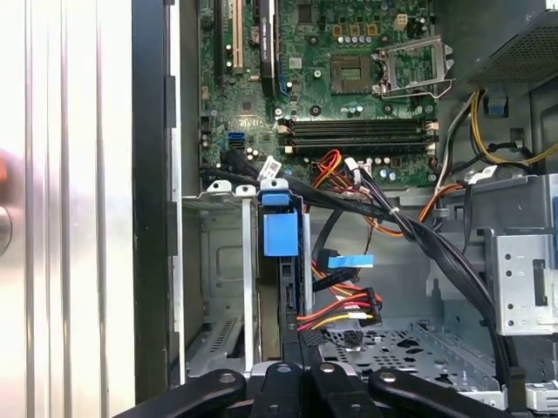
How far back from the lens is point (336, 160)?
Approx. 11.5 inches.

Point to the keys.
The camera can't see the keys from here.

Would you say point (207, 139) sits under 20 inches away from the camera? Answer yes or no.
Yes.

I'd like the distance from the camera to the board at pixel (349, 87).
Approx. 14.1 inches.

